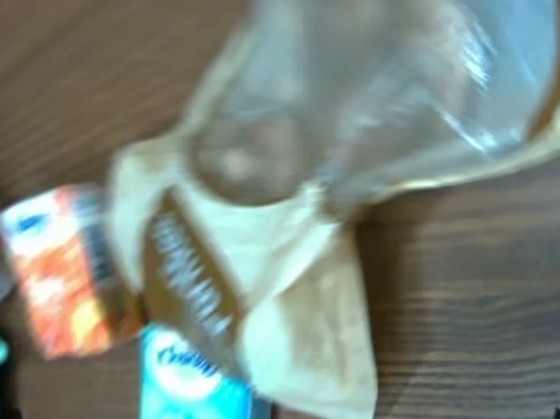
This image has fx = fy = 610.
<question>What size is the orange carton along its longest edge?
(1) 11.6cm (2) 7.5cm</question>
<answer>(2)</answer>
